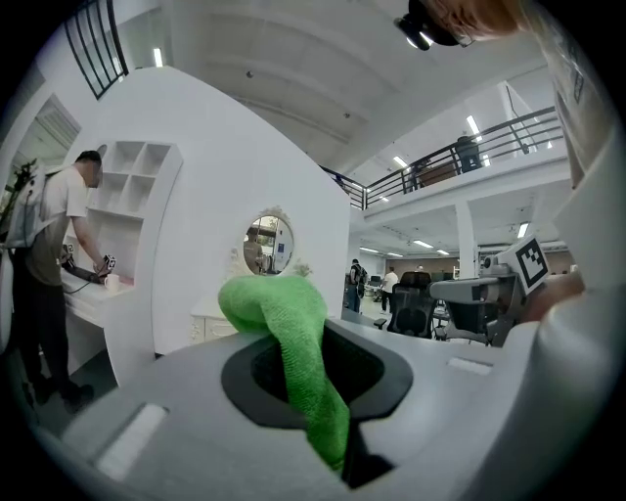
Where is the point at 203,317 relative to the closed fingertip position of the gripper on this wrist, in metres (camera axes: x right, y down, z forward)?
(-0.642, 0.350, 0.599)

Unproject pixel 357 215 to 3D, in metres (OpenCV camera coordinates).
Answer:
(1.321, -0.969, 4.148)

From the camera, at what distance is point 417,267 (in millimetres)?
6674

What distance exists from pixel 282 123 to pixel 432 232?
6418 mm

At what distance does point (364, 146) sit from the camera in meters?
4.307

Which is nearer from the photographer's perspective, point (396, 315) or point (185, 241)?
point (185, 241)

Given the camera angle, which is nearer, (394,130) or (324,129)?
(394,130)

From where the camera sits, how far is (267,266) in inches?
53.44

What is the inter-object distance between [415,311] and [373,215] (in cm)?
309.9

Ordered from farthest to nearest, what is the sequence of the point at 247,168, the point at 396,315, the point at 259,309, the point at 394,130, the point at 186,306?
the point at 394,130 > the point at 396,315 > the point at 247,168 > the point at 186,306 > the point at 259,309

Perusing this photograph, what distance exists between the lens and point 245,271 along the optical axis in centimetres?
122.0

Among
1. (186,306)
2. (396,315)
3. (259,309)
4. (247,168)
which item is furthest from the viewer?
(396,315)

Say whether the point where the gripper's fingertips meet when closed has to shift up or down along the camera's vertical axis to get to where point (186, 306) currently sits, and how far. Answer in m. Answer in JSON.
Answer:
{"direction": "down", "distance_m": 0.444}

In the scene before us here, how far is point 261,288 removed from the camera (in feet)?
0.305

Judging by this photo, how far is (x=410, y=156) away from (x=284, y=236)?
5790 mm

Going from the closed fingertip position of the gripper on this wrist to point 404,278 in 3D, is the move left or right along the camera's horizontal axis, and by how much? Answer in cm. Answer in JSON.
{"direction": "right", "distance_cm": 112.7}

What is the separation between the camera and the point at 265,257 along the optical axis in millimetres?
1358

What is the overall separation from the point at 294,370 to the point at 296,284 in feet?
0.184

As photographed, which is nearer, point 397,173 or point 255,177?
point 255,177

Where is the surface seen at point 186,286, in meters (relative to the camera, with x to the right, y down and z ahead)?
(-1.069, 0.318, 1.016)

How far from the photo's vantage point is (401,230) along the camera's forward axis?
454.5 centimetres

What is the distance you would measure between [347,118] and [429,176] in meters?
3.275

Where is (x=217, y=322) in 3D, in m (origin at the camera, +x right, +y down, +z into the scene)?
(-0.559, 0.436, 0.736)

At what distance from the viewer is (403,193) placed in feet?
10.379

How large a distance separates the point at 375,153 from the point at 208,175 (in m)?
4.838

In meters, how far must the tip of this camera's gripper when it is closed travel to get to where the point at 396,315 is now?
1.868

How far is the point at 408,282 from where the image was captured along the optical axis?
1.592 metres
